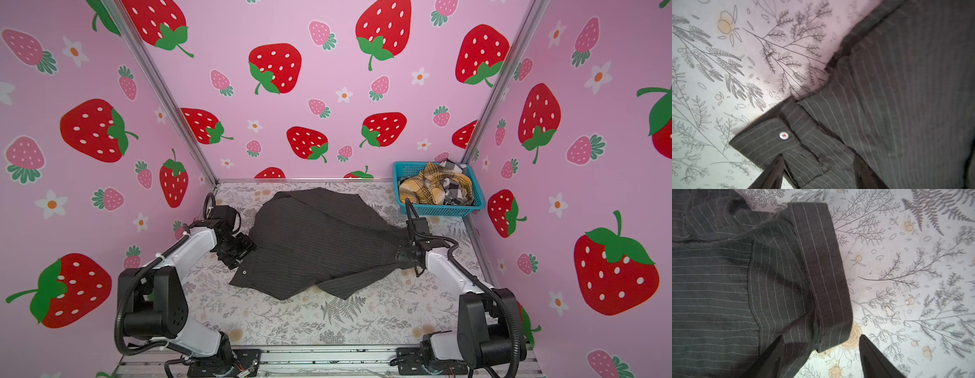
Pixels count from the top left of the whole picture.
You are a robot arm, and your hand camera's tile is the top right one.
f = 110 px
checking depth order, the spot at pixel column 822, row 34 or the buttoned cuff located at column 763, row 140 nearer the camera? The spot at pixel column 822, row 34.
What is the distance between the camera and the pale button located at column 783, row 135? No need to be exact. 14 centimeters.
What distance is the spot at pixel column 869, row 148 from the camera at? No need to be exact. 18 centimeters.
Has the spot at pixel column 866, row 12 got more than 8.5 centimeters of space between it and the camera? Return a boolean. True
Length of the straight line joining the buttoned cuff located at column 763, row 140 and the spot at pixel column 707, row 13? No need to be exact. 13 centimeters.
